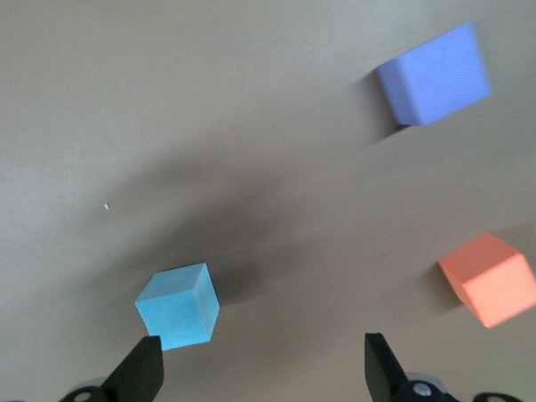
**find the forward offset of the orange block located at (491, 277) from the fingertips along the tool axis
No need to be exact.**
Roughly 16 centimetres ahead of the tips.

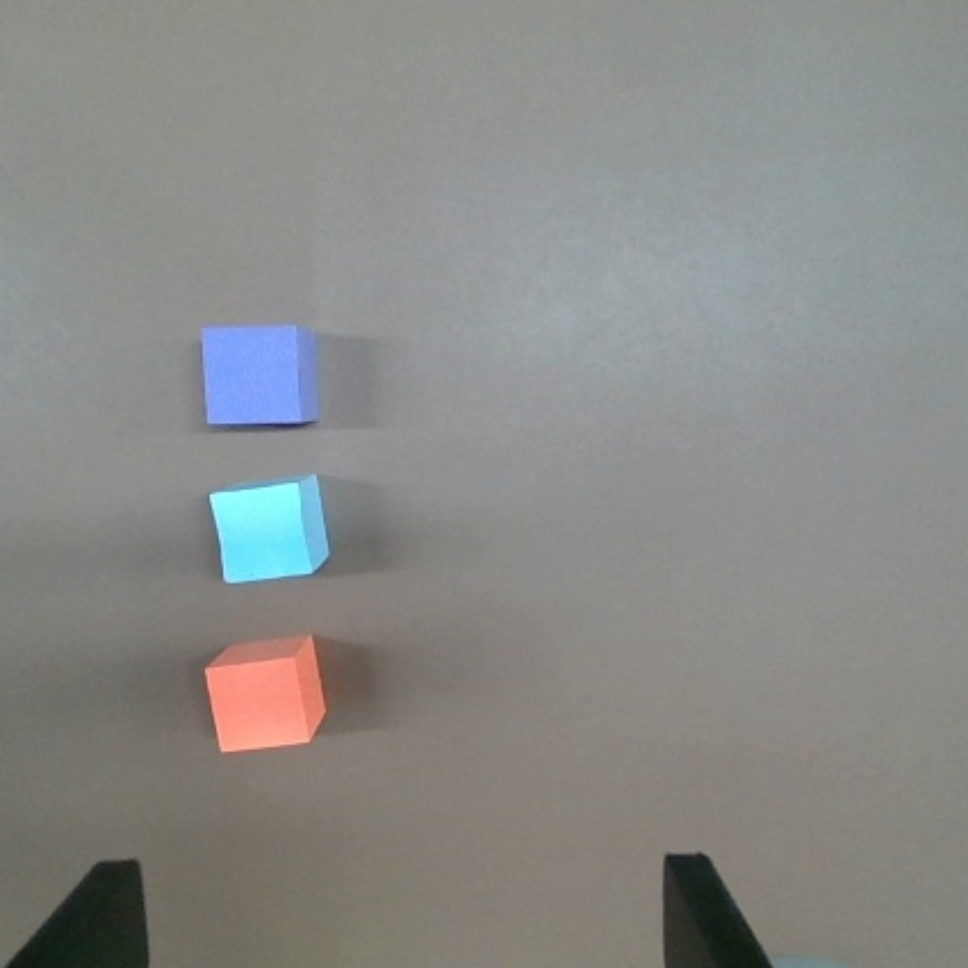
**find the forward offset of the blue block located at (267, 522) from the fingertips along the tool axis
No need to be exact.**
Roughly 41 centimetres ahead of the tips.

